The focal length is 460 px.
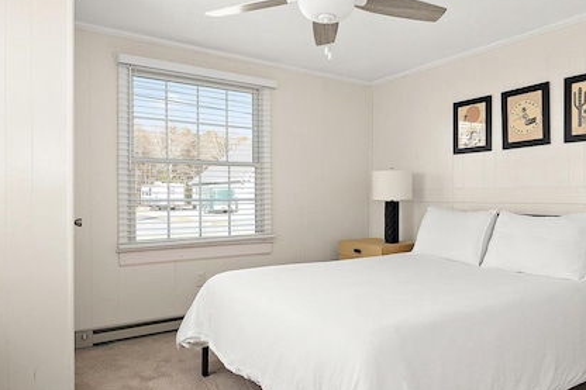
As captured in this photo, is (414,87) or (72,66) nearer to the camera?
(72,66)

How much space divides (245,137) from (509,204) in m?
2.52

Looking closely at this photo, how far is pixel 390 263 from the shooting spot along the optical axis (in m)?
3.31

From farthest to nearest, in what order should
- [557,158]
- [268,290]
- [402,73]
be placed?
[402,73] → [557,158] → [268,290]

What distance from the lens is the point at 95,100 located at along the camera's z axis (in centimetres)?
387

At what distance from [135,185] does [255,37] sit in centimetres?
160

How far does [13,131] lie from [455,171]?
3452 mm

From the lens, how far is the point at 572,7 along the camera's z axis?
3.18 meters

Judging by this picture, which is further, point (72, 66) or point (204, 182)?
point (204, 182)

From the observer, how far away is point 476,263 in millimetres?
3249

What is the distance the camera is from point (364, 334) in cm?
171

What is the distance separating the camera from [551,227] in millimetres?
2941

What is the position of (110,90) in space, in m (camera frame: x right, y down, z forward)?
(-1.46, -0.83, 3.93)

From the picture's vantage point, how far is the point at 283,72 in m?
4.80

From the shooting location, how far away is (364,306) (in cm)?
207

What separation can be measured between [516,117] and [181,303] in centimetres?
333

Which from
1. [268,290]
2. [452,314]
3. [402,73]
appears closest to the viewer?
[452,314]

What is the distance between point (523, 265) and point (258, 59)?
3.06m

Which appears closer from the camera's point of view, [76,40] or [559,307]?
[559,307]

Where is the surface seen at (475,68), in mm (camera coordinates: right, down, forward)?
(1645, -1132, 4108)

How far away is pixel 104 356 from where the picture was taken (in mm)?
3496

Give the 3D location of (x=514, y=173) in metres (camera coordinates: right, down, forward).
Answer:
(1.87, -0.18, 3.74)

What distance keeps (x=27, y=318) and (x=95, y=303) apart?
4.11ft
